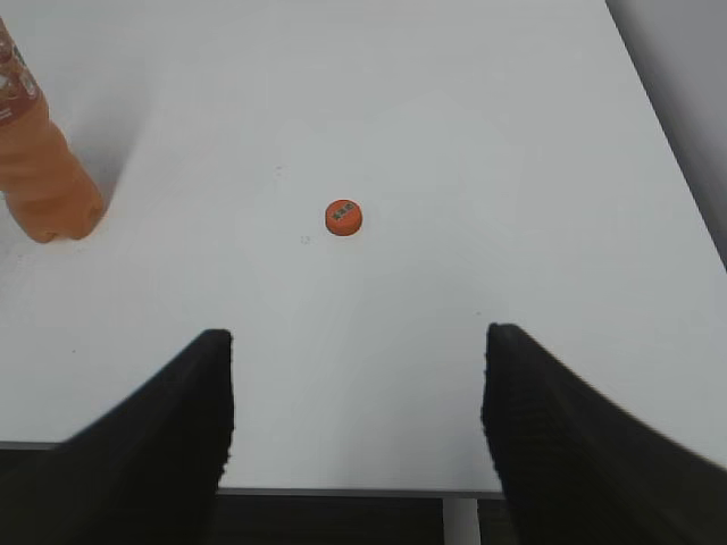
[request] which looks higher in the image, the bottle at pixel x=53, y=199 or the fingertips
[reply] In the image, the bottle at pixel x=53, y=199 appears higher than the fingertips.
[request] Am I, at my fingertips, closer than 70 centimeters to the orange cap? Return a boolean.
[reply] True
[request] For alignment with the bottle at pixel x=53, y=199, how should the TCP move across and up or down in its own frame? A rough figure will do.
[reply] Go 22 centimeters to the left and 6 centimeters down.
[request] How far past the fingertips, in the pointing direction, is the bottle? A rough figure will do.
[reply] 31 centimeters more.
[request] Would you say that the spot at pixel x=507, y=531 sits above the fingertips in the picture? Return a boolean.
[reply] False.
